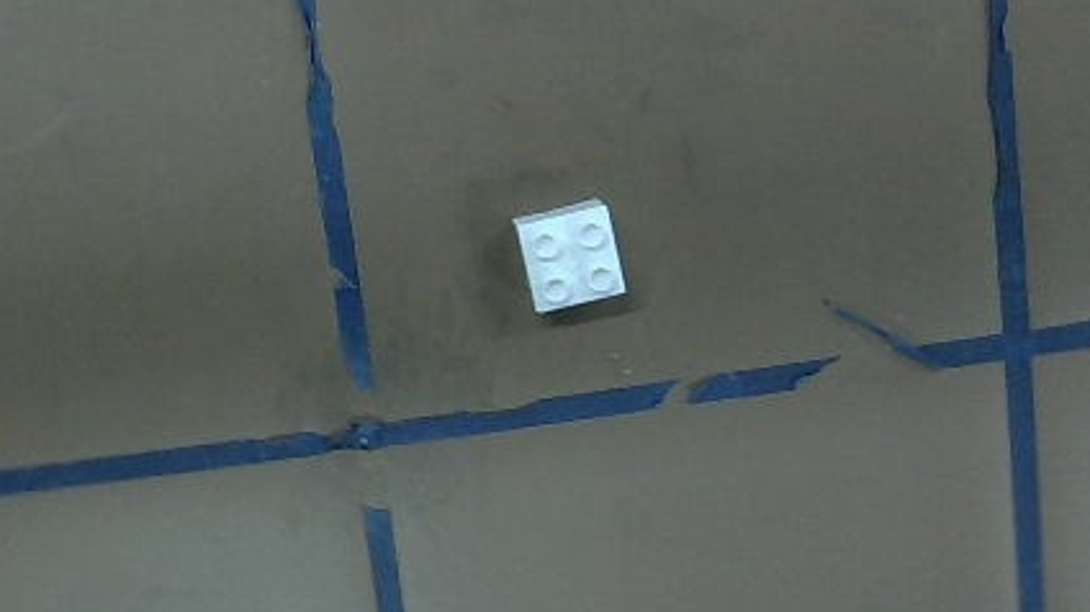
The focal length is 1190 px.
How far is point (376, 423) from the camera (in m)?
0.44
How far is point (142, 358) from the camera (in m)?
0.44
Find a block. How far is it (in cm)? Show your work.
Position in the image: (569, 243)
Opposite edges: (560, 209), (581, 302)
Size in pixels = sqrt((581 - 560)^2 + (302 - 209)^2) = 95 px
Physical size: about 3.3 cm
Depth = focal length * physical size / size in pixels = 1190 * 3.3 / 95 = 41.3 cm
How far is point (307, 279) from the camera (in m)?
0.43
